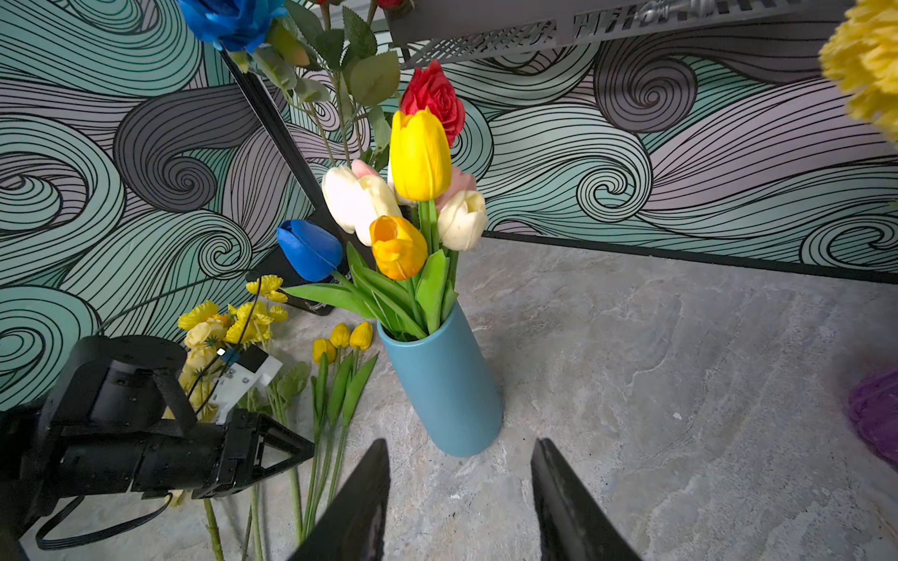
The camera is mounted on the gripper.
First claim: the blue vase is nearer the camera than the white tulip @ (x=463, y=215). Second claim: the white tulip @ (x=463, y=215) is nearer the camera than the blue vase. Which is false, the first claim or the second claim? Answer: The first claim.
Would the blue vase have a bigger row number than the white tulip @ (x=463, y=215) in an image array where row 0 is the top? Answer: Yes.
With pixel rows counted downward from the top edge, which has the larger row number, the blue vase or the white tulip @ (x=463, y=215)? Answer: The blue vase.
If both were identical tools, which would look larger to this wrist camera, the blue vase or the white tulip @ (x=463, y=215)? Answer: The white tulip.
